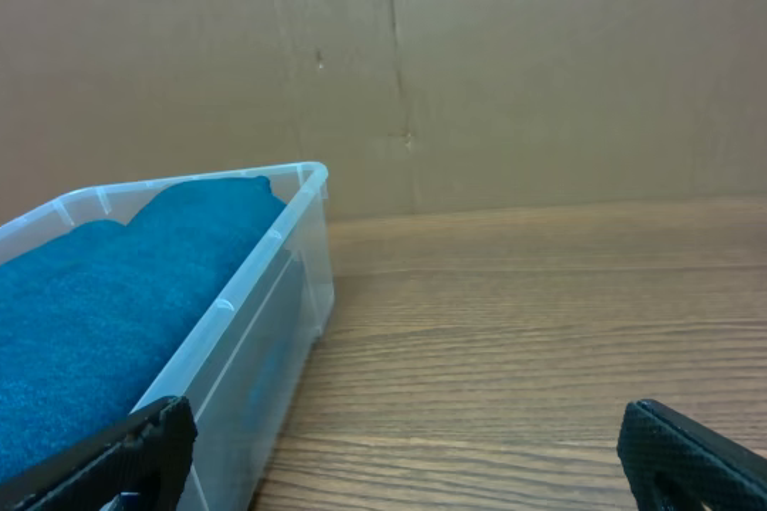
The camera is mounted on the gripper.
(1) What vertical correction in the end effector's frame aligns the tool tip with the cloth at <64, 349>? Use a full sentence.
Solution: The TCP, moving up or down in the end effector's frame to center on the cloth at <64, 349>, needs to go 61 mm down.
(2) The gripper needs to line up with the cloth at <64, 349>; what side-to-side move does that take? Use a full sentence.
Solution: With respect to the gripper tips, the lateral displacement of the cloth at <64, 349> is 164 mm to the left.
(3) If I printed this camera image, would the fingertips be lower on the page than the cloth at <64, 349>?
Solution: Yes.
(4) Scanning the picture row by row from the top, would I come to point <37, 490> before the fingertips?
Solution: No.
